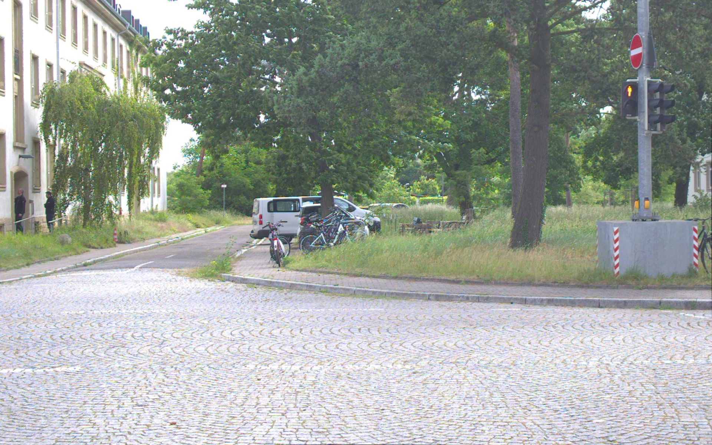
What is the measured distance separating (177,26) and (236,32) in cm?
325

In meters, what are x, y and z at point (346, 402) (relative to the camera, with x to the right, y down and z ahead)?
(-0.06, 1.39, 9.63)

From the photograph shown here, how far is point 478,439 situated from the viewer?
8208 millimetres

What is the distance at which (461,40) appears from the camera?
82.5 feet

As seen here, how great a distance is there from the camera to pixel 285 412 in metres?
9.19

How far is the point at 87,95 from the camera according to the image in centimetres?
5027

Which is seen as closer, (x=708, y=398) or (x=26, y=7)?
(x=708, y=398)

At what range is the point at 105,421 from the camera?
8877 millimetres

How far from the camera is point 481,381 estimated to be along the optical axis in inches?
424

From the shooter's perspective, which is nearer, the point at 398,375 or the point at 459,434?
the point at 459,434

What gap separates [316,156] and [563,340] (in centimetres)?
2798

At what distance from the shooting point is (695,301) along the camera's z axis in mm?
18729

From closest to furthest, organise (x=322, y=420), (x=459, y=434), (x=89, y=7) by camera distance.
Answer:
(x=459, y=434), (x=322, y=420), (x=89, y=7)

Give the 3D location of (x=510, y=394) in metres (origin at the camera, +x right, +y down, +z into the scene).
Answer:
(1.24, 1.39, 10.07)

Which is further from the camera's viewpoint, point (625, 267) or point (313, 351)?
point (625, 267)

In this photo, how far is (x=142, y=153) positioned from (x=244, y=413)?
43.2 m

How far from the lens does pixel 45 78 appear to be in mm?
52722

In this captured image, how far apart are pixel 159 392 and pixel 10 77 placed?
128ft

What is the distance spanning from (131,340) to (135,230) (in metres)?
39.7

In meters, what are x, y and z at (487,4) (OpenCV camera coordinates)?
(2.88, -4.55, 27.29)

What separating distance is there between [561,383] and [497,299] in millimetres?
9796

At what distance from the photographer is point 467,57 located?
993 inches

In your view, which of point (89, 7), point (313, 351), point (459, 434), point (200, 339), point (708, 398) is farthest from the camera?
point (89, 7)
